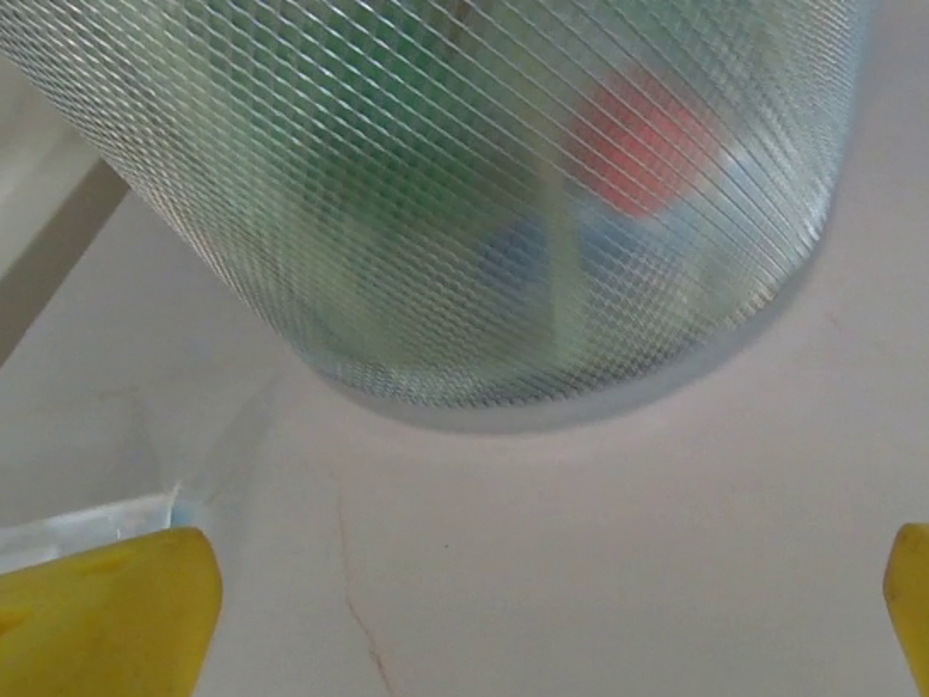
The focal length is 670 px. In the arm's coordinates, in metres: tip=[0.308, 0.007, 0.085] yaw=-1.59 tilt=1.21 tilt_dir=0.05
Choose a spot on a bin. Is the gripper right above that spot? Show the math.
Bin: pixel (505, 161)
Going straight down, the gripper lands at: (614, 695)
Gap right in the image: about -0.002 m
Gap up in the image: about 0.065 m
Image right, in the arm's axes = (cos(yaw), sin(yaw)) = (cos(-1.59), sin(-1.59)) = (-0.019, -1.000)
Image up, in the arm's axes = (-sin(yaw), cos(yaw)) = (1.000, -0.019)
Move = gap right * image right + gap up * image up = -0.002 * (-0.019, -1.000) + 0.065 * (1.000, -0.019) = (0.065, 0.001) m
Goal = tip + move = (0.308, 0.007) + (0.065, 0.001) = (0.373, 0.008) m
Length of the move = sqrt(0.065^2 + 0.001^2) = 0.065 m
Lined up (within 0.02 m)? 0.065 >= 0.02, so no
